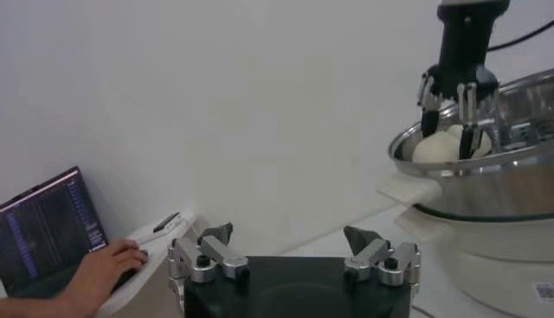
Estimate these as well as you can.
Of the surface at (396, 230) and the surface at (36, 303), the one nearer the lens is the surface at (36, 303).
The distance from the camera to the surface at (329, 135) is 691 millimetres.
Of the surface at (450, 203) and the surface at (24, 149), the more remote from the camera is the surface at (24, 149).
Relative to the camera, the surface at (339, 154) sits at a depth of 699 millimetres.
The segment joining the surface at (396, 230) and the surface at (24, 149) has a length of 971 millimetres.
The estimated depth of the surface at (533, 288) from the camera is 310 millimetres.
